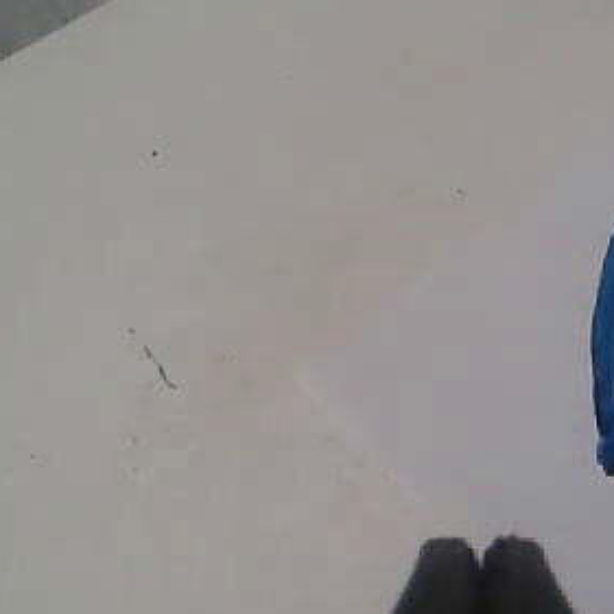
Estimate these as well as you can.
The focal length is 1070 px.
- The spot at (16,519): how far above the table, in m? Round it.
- approx. 0.00 m
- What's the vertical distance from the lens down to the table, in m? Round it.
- approx. 0.32 m
